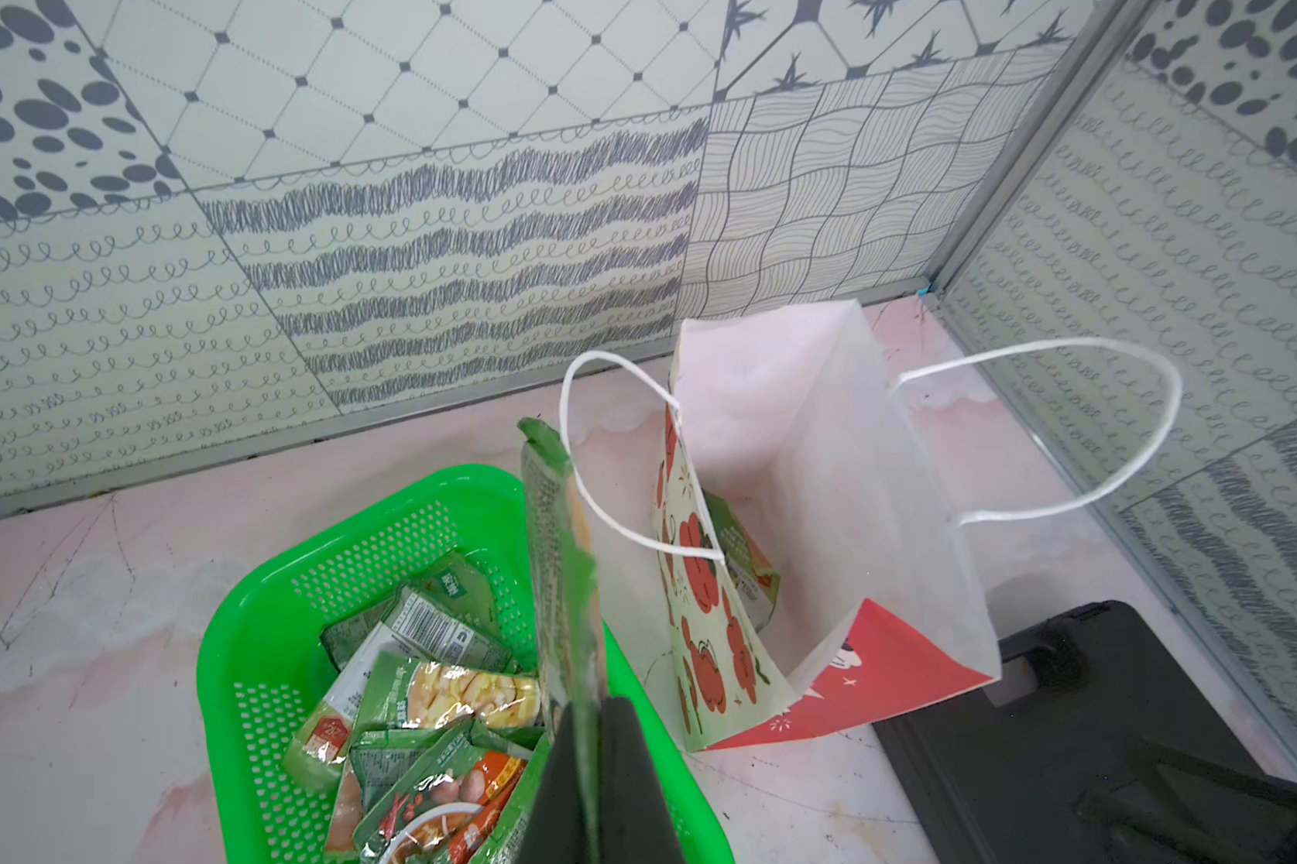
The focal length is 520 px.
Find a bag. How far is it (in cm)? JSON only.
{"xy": [789, 418], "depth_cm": 42.0}
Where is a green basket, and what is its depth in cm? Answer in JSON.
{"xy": [268, 673], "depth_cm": 40.4}
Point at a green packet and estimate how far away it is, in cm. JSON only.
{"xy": [417, 695], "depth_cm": 38.6}
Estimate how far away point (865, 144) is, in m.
0.524
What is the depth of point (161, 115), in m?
0.340
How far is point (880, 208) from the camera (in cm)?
60.3
